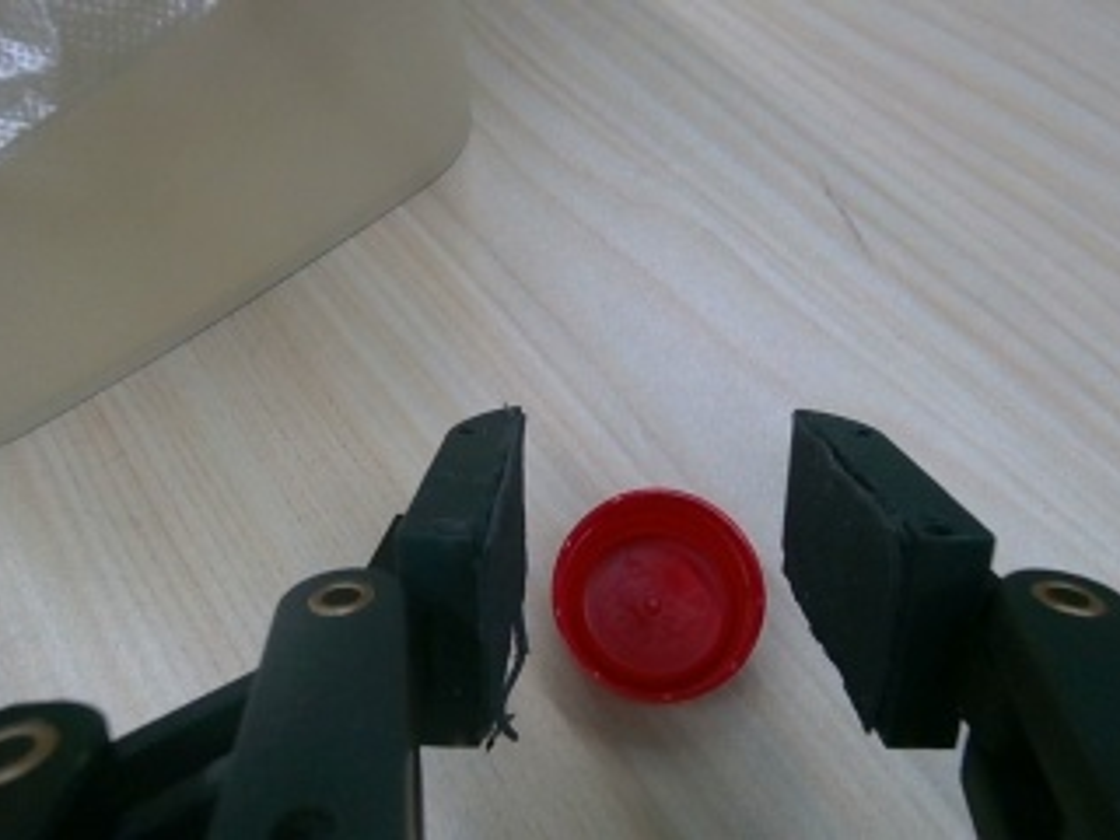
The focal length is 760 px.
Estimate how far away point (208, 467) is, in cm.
14.0
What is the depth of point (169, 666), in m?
0.124
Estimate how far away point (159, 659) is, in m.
0.125
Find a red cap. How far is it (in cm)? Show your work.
Position in the image: (656, 589)
Opposite edges: (554, 596), (764, 596)
Apparent size = 764 - 554 = 210 px
Actual size ≈ 3.3 cm
Distance = focal length * actual size / apparent size = 760 * 3.3 / 210 = 11.9 cm
